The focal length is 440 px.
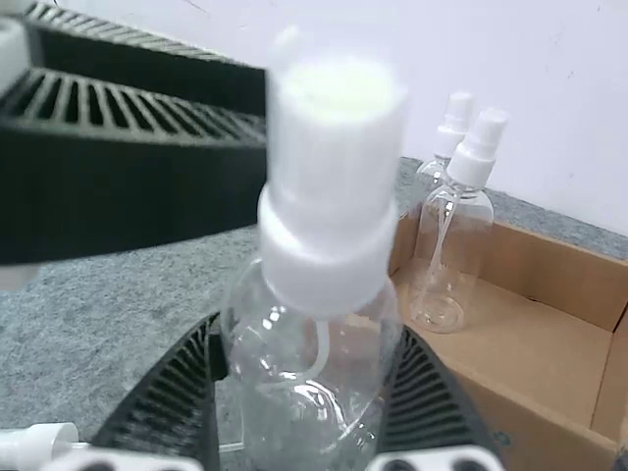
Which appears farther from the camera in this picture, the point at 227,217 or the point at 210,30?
the point at 210,30

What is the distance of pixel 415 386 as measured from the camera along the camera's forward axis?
9.8 centimetres

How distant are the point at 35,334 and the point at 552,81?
0.556 metres

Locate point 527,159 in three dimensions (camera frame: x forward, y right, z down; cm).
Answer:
(54.4, 25.0, -9.5)

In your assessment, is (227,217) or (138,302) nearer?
(227,217)

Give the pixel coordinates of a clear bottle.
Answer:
(312, 339)

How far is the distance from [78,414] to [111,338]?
0.064m

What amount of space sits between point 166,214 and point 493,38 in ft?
1.779

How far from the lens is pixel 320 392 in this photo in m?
0.115

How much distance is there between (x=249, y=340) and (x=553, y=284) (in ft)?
1.116

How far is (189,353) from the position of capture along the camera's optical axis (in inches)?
4.19

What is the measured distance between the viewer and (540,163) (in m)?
0.536

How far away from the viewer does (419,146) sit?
0.637 metres

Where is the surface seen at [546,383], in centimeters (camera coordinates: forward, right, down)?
(32.2, 16.2, 10.6)

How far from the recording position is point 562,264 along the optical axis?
36.3 centimetres

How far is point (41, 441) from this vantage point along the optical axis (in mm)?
234

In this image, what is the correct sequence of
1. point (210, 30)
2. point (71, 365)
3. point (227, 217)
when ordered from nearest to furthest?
point (227, 217)
point (71, 365)
point (210, 30)

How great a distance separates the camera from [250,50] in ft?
2.610
